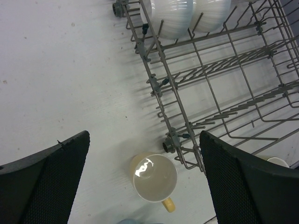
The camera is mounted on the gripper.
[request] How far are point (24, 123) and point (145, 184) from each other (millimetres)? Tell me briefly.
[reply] I get 268 mm.
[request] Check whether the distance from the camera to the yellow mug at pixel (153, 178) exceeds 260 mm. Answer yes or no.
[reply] Yes
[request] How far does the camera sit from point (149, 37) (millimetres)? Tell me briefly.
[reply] I'd say 407 mm.
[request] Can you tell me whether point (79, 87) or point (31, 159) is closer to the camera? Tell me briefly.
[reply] Point (31, 159), I think.
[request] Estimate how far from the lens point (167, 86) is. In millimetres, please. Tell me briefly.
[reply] Roughly 399 mm from the viewpoint.
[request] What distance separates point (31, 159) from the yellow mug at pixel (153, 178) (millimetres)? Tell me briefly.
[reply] Around 324 mm.
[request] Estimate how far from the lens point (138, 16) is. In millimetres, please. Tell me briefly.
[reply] About 424 mm from the camera.
